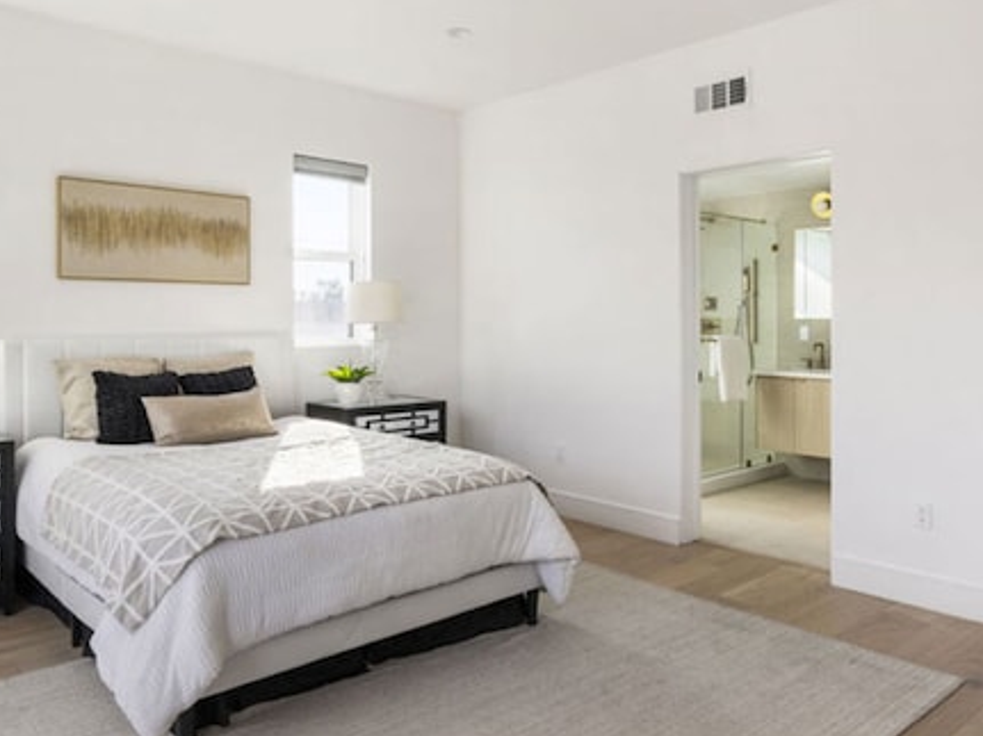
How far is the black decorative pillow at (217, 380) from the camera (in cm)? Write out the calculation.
Endpoints: (180, 386), (256, 377)
Physical span ≈ 39.8 cm
Span in pixels = √((256 - 180)² + (386 - 377)²) = 77 px
Focal length ≈ 810 px
Depth = focal length · physical span / span in pixels = 810 · 39.8 / 77 = 418.7 cm
